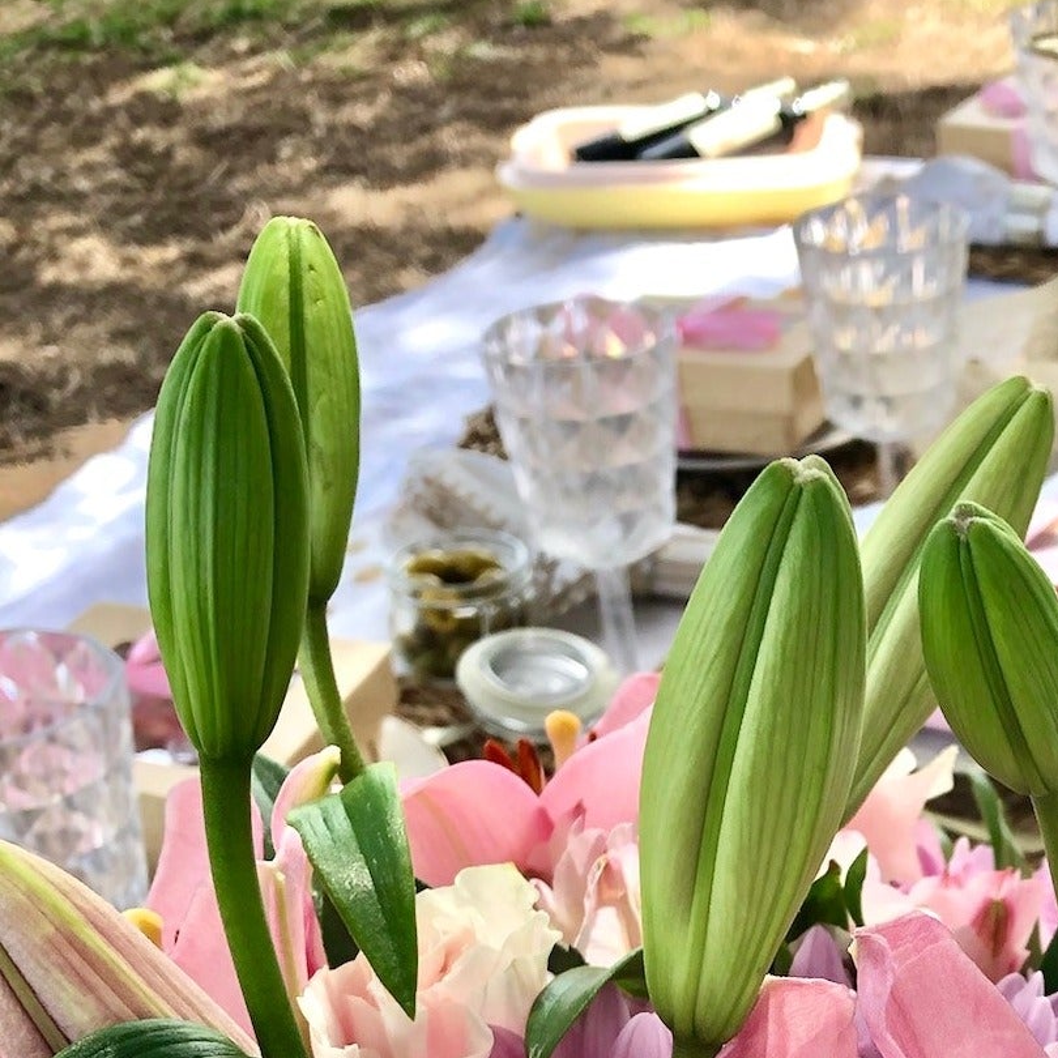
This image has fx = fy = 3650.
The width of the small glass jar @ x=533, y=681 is 0.07 m.
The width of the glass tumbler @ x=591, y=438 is 0.08 m.
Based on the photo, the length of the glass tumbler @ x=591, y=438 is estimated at 0.17 m.
